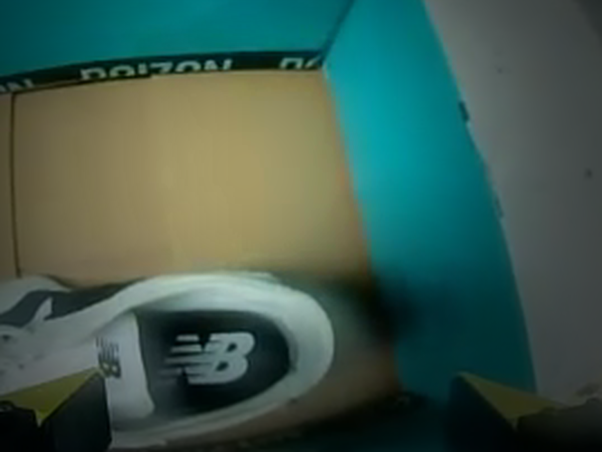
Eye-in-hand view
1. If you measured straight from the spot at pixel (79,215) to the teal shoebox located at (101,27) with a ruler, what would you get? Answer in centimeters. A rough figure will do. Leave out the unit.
13
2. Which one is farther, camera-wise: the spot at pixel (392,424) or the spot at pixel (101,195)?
spot at pixel (101,195)
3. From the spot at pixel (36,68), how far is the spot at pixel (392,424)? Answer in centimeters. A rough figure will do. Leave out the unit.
34
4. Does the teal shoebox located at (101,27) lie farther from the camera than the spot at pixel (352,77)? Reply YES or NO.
NO
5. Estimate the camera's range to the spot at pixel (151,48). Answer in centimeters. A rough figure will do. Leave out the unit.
31
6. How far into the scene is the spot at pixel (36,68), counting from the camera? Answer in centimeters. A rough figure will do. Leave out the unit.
29
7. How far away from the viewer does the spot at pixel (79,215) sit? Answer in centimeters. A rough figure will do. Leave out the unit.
31
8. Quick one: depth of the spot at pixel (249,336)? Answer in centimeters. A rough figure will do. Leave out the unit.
27
